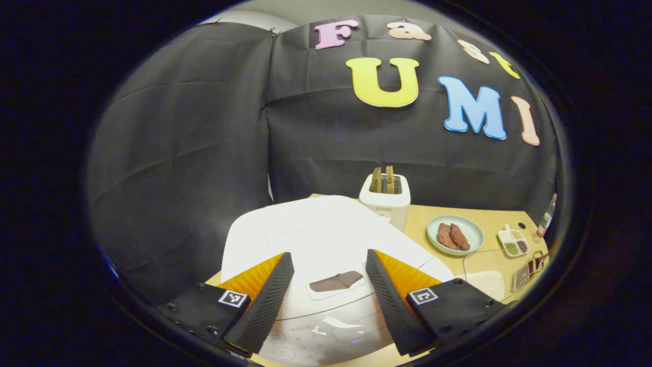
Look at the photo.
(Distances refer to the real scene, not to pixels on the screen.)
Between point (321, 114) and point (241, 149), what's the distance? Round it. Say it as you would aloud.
Forty-seven centimetres
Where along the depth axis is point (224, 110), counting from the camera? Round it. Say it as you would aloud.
Sixty-two centimetres
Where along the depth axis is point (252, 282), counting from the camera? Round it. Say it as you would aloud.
Nine centimetres
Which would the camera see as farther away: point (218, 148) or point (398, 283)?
Point (218, 148)
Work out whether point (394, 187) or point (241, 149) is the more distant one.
Point (241, 149)
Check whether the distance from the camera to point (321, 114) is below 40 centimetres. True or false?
False
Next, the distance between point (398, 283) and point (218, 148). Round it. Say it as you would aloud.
Eighty-five centimetres
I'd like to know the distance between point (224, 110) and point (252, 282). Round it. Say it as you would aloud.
Eighty-six centimetres
